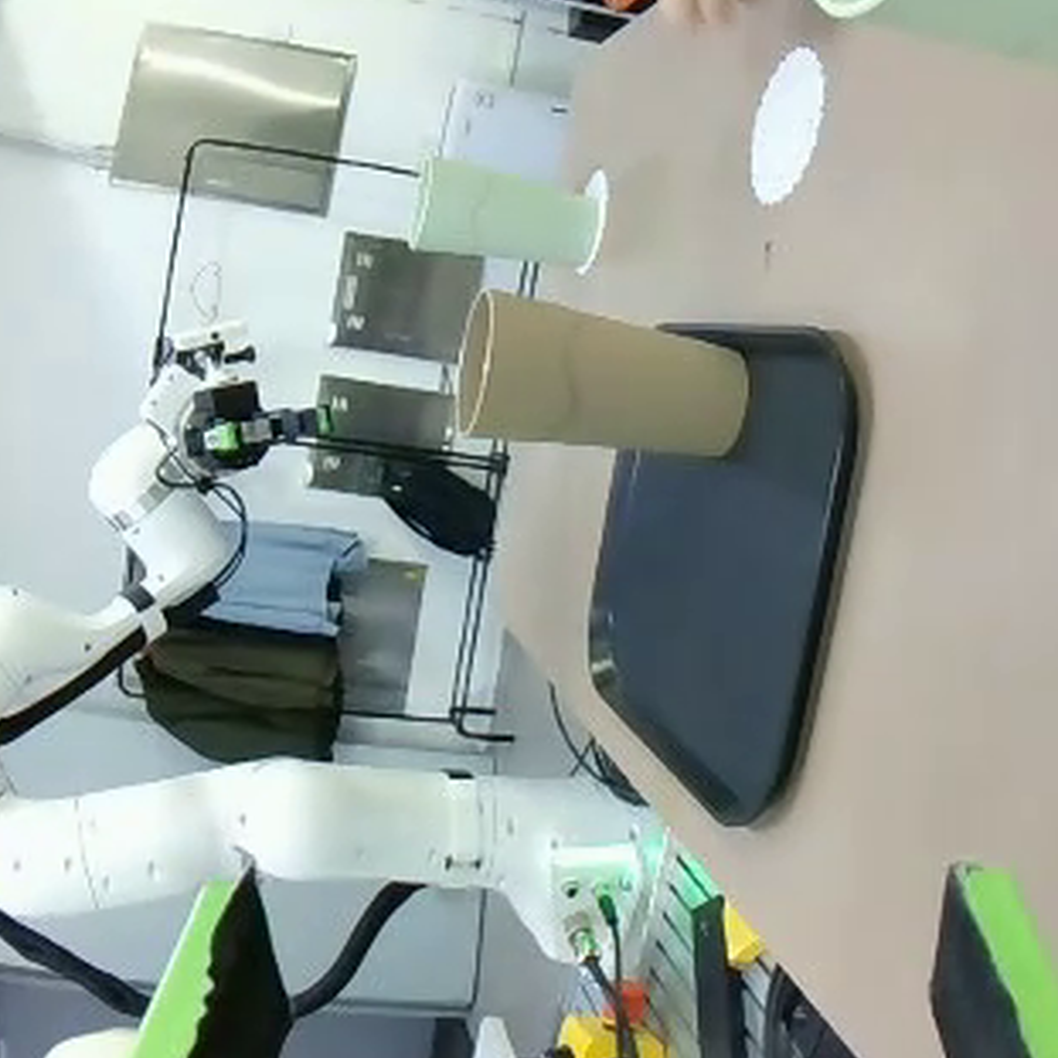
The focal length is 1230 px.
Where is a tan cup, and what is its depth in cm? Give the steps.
Pixel: (549, 372)
Edges: (460, 359), (742, 406)
Size in the image = √((742 − 460)² + (406 − 359)²) = 286 px
Physical size ≈ 16.9 cm
Depth = focal length × physical size / size in the image = 1230 × 16.9 / 286 = 72.7 cm
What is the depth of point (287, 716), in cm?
422.9
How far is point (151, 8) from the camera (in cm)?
389.6
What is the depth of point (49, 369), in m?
4.093
